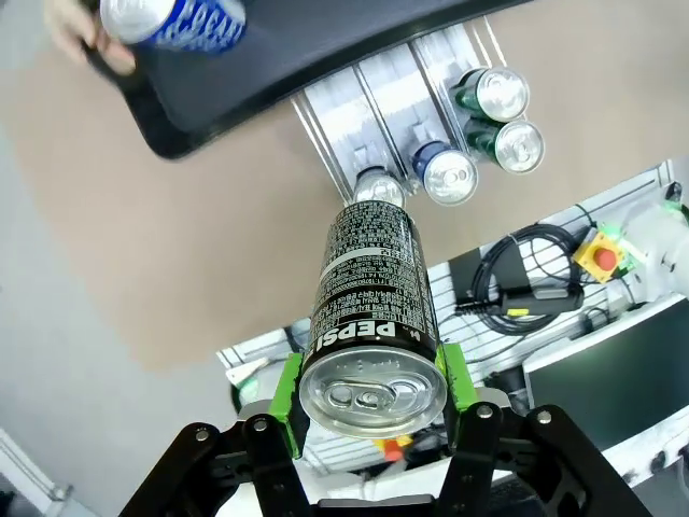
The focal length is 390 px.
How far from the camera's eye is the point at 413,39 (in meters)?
0.41

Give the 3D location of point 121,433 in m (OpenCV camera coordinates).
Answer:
(-1.470, 1.126, 2.118)

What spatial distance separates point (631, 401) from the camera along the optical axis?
696 mm

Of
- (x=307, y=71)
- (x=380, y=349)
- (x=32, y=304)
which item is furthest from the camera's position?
(x=32, y=304)

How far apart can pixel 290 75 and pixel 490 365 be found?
673 mm

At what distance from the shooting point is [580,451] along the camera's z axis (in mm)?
79

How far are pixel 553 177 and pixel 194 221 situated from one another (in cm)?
50.8

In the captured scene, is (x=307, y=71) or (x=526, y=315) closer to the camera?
(x=307, y=71)

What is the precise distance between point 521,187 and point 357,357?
0.46m

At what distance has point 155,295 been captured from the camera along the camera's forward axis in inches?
23.05

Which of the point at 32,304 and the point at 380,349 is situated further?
the point at 32,304

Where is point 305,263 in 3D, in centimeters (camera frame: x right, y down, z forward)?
(-5.4, 0.0, 54.6)

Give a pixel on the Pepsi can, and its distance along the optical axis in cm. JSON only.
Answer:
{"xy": [371, 296], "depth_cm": 12.9}

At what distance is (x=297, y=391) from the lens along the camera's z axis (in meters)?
0.13

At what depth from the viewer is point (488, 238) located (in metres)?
0.52

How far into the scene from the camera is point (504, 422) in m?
0.10

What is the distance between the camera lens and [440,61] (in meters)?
0.42

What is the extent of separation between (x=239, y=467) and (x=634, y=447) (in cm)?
117.6
